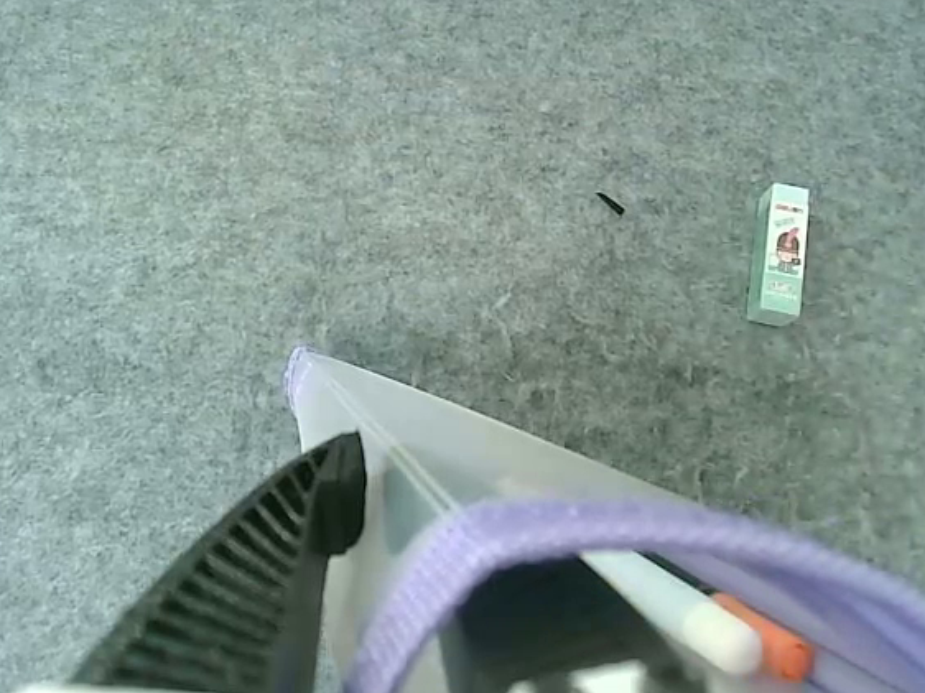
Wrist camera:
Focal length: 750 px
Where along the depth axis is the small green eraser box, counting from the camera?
280 mm.
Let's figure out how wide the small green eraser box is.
18 mm.
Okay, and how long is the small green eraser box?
52 mm.
